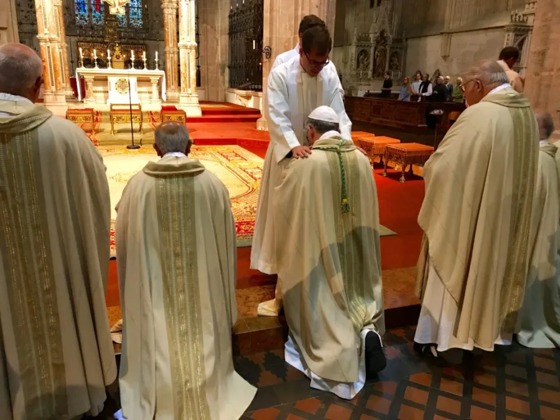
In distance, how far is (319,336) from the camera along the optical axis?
2.57 m

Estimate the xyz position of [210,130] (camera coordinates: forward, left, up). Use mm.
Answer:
(11156, 1751, 1977)

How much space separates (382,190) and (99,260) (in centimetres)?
502

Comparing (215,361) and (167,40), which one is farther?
(167,40)

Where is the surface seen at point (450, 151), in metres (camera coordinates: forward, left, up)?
(2.65, -1.02, 0.35)

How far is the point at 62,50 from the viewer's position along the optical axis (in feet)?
40.8

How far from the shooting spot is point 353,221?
103 inches

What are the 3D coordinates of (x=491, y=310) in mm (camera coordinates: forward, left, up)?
(2689, -1274, -608)

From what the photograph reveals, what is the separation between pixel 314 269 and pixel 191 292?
2.40 feet

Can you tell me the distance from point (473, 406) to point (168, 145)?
2.19 metres

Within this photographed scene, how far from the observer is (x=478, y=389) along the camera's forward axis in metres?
2.66

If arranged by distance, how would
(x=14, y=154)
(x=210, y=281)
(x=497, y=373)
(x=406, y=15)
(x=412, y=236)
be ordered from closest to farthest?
1. (x=14, y=154)
2. (x=210, y=281)
3. (x=497, y=373)
4. (x=412, y=236)
5. (x=406, y=15)

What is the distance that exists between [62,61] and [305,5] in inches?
287

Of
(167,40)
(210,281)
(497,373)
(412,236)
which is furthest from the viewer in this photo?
(167,40)

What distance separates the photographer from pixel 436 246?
9.06 ft

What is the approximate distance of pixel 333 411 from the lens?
2.44m

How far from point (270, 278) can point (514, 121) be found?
2.15 m

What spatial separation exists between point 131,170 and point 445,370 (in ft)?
18.7

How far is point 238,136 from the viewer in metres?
10.2

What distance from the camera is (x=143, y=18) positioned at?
17625 mm

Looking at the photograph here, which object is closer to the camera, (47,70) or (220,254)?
(220,254)

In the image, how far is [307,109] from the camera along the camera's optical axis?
316 centimetres

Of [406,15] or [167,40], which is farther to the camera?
[406,15]
